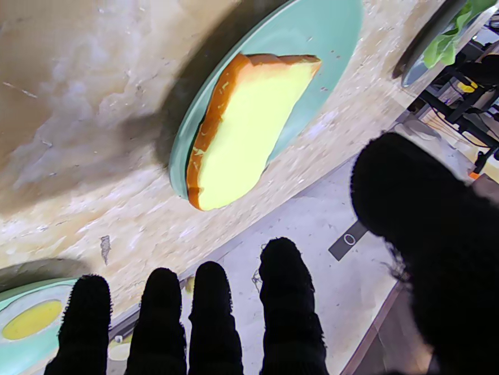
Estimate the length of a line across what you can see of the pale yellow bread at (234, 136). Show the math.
Real size ≈ 12.3 cm
Opposite edges: (196, 207), (278, 56)
Size in pixels = sqrt((278 - 196)^2 + (207 - 56)^2) = 172 px
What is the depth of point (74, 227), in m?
0.213
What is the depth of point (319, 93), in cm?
27.8
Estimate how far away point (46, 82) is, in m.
0.121
